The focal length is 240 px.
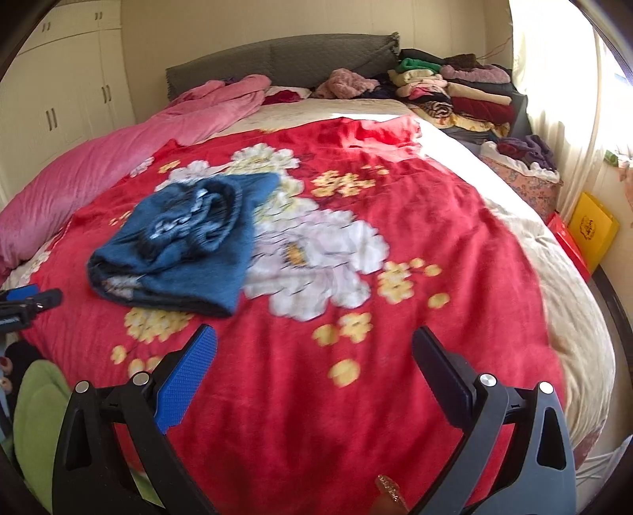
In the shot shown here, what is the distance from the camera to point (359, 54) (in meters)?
1.41

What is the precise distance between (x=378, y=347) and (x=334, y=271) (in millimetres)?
76

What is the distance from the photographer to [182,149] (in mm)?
604

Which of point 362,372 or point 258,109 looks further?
point 258,109

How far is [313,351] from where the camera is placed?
0.517 ft

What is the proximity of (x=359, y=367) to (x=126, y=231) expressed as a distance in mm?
267

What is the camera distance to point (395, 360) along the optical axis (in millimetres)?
146

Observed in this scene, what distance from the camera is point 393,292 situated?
0.614 ft

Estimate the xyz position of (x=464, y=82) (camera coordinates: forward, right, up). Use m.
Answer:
(1.074, 1.023, 1.207)

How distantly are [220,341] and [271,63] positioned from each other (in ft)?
7.17

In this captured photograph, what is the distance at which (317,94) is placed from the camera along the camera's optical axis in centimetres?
150.3

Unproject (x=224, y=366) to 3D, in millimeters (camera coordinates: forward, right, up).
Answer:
(152, -63, -75)

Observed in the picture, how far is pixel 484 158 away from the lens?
1084mm

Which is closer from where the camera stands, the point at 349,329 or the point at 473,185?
the point at 349,329

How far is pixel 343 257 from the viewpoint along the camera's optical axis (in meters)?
0.22

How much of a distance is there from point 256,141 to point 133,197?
0.29 meters

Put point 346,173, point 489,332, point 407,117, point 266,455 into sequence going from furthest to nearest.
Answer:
point 407,117 → point 346,173 → point 489,332 → point 266,455
